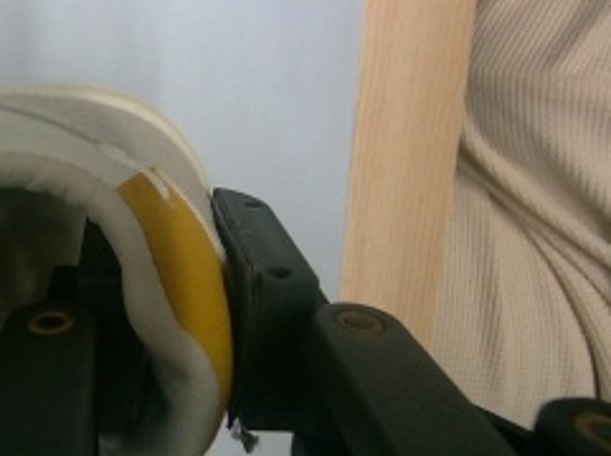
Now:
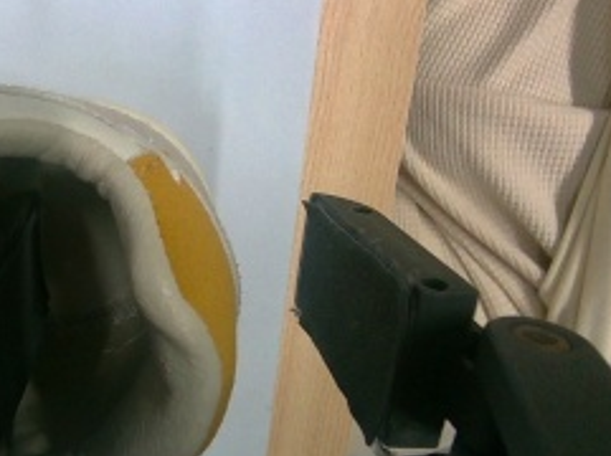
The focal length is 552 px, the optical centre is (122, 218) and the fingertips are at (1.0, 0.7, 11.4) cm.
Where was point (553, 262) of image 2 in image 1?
out of view
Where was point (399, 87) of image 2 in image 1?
[453, 60]
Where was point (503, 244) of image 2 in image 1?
[583, 234]
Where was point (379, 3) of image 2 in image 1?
out of view
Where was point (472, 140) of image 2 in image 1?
[544, 127]
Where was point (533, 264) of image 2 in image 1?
out of view
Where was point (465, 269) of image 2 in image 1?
[544, 259]
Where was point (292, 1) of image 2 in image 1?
out of view
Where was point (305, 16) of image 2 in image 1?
out of view
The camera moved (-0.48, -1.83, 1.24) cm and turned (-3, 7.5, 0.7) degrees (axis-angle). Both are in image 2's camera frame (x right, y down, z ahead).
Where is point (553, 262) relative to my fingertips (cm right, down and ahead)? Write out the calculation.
Same point in image 1: out of view, so can't triangulate
Estimated depth ~ 22.1 cm
Right of the camera ~ 17.5 cm
Down from the camera ~ 1.8 cm
From the fingertips = (right, down, depth) - fingertips = (17.5, 1.8, 22.1) - (1.0, 0.7, 11.4) = (16.5, 1.1, 10.7) cm
Between the fingers? no
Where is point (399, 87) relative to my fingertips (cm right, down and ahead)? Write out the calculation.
Same point in image 1: (453, 60)
Lens distortion: small
Without the rotation = (453, 60) rotated by (3, -7.5, -0.7) degrees = (364, 36)
Parallax in y = 36 - 87 = -51 px
Pixels from centre = 36 - 218 = -182 px
Depth = (focal length * move down - pixels from centre * move ahead) / parallax = (552 * (-1.83) - (-182) * 1.24) / (-51) = (-1010.16 - (-225.68)) / (-51) = -784.48 / (-51) = 15.4 cm
Right of the camera = (x - centre x) * depth / focal length = (399 - 122) * 15.4 / 552 = 7.7 cm
Down from the camera = (y - centre y) * depth / focal length = (87 - 218) * 15.4 / 552 = -3.7 cm
From the fingertips = (right, down, depth) - fingertips = (7.7, -3.7, 15.4) - (1.0, 0.7, 11.4) = (6.7, -4.4, 4.0) cm
Between the fingers? no
